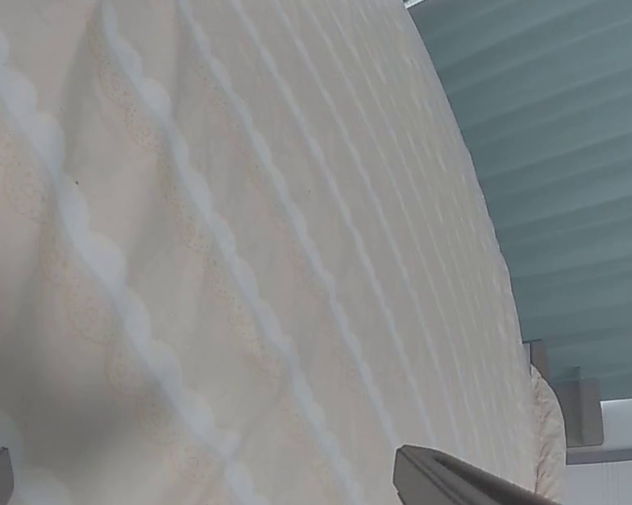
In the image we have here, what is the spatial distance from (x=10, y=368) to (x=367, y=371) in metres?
0.274

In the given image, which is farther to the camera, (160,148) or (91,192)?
(160,148)

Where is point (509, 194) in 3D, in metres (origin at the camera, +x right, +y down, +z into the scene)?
(0.684, -0.198, 1.456)

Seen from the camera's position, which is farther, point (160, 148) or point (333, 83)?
point (333, 83)

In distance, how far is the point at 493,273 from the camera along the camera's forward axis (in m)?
1.022

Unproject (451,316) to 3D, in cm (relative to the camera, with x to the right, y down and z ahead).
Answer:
(19.2, 8.9, 59.6)

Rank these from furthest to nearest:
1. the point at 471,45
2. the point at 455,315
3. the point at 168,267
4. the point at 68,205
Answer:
the point at 471,45 → the point at 455,315 → the point at 168,267 → the point at 68,205

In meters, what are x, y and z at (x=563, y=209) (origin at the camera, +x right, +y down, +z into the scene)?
(0.862, -0.146, 1.406)

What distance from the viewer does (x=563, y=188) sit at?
137.5 centimetres

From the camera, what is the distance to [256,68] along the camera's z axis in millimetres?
294

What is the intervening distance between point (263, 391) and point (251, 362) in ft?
0.060

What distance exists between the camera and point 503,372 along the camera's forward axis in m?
0.920

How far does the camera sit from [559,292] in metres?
1.563

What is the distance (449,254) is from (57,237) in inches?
23.75

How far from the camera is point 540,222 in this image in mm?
1463

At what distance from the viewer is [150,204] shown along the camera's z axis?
18.2 centimetres

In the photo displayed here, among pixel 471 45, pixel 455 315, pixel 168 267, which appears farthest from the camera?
pixel 471 45

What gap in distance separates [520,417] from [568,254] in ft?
2.290

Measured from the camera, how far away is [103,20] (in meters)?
0.176

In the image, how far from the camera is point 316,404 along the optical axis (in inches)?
10.56

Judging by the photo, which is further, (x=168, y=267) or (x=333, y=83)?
(x=333, y=83)

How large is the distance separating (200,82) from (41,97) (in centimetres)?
10.8

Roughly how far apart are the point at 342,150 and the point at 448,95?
114.8 centimetres
